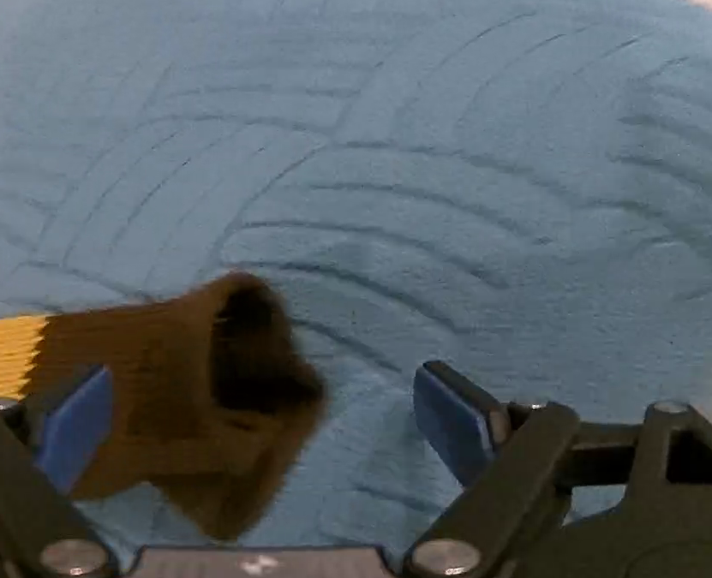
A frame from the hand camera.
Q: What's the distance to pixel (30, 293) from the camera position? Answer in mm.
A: 193 millimetres
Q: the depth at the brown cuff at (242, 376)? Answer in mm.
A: 170 millimetres
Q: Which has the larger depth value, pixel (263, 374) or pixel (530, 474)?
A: pixel (263, 374)
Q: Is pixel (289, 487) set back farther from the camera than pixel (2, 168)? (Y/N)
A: N
